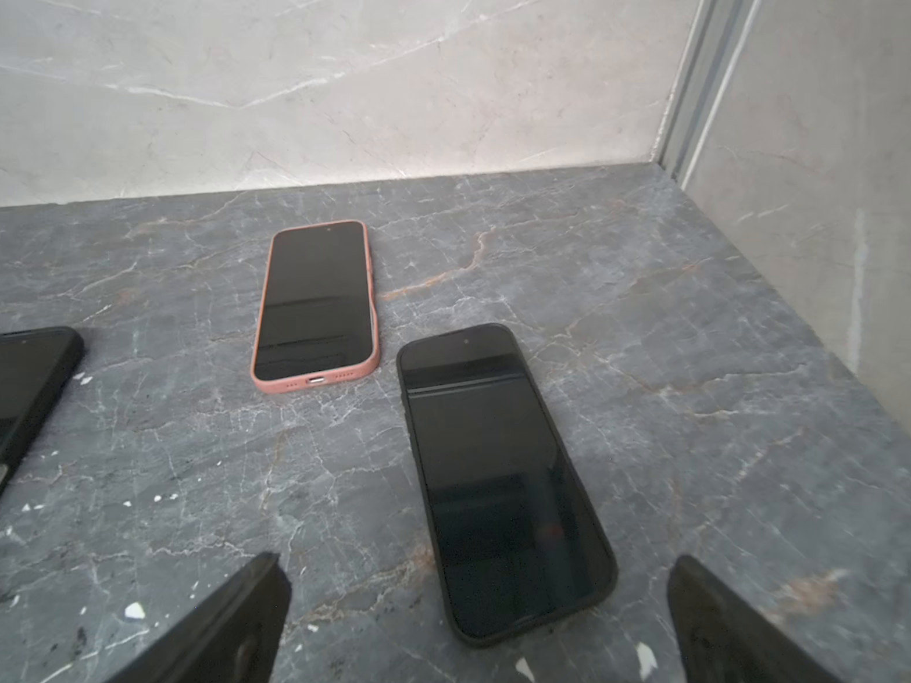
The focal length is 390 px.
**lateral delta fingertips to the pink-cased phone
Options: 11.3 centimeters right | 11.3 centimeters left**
11.3 centimeters left

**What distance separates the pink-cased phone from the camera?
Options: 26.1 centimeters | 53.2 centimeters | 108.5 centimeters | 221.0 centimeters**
26.1 centimeters

